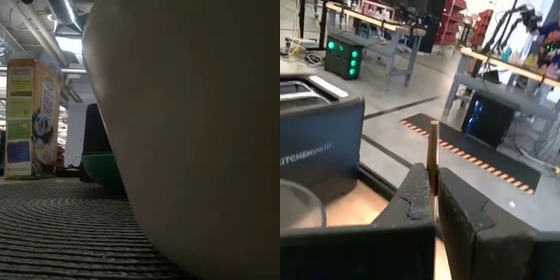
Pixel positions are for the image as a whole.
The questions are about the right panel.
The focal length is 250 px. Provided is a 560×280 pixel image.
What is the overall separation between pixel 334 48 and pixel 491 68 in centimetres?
195.4

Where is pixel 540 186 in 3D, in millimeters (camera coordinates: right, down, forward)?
(1050, 402, 2213)

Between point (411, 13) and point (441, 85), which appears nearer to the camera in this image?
point (411, 13)

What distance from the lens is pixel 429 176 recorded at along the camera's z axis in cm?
9.2

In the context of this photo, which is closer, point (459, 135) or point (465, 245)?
point (465, 245)

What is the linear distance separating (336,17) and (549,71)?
2.956m

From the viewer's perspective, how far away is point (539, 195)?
207.3 cm

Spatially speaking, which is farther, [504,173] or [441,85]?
[441,85]

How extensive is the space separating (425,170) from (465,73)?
121.07 inches

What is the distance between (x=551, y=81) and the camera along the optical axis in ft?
7.714

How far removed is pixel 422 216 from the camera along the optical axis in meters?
0.064

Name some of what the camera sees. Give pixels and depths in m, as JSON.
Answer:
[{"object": "person", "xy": [559, 31], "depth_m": 2.746}, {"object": "spoon", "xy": [432, 144], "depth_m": 0.104}]

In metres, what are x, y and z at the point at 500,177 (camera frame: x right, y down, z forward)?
(0.684, 0.321, 2.167)

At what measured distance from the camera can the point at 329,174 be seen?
0.341m

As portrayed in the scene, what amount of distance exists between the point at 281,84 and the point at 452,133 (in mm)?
2399

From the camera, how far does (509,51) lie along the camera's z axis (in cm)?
293.6

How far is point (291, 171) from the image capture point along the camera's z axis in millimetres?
286

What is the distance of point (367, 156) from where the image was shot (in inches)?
75.78
